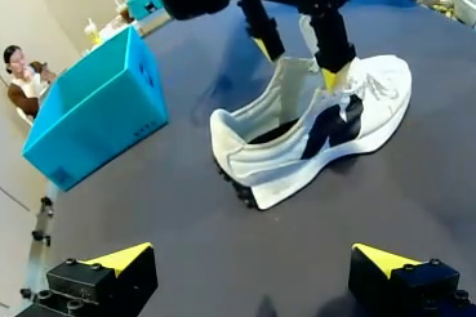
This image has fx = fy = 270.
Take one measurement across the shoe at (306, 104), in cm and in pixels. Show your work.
Physical size ≈ 13.4 cm
Edges: (281, 58), (336, 159)
Apparent size = sqrt((336 - 281)^2 + (159 - 58)^2) = 115 px
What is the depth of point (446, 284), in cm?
5.8
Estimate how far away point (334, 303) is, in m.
0.226
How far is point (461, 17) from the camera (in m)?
1.579
